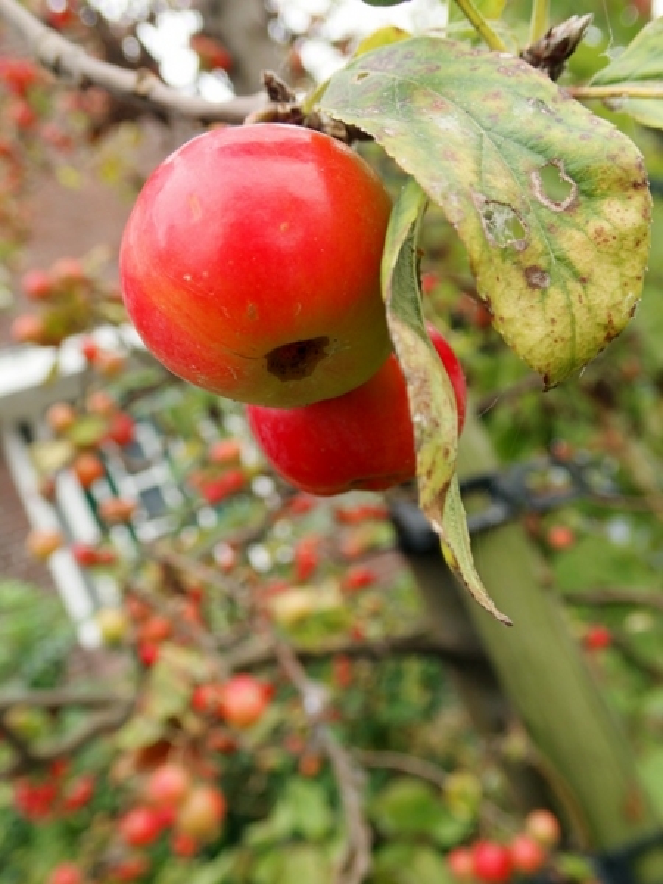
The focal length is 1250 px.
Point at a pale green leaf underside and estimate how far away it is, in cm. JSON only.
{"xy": [426, 391], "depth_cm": 20.1}
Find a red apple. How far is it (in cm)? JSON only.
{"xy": [261, 265], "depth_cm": 21.9}
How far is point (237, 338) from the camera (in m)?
0.22
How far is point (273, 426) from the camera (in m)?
0.26
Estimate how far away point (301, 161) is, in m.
0.22
